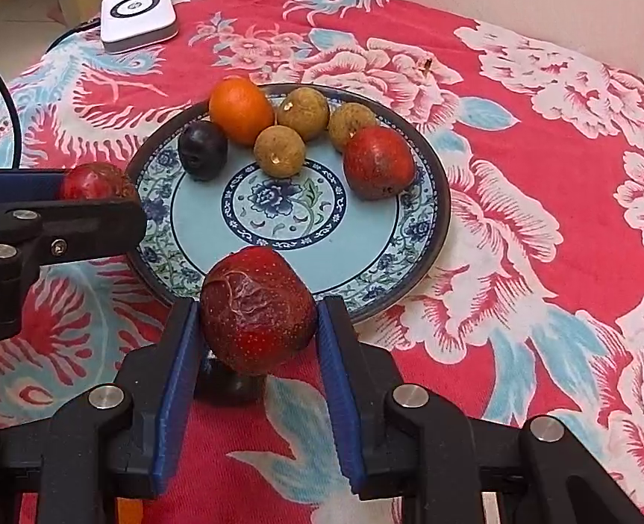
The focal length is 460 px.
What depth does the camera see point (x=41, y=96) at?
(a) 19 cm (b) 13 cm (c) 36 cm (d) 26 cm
d
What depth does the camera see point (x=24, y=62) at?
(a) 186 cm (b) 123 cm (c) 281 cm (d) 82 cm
b
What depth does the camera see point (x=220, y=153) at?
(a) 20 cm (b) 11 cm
a
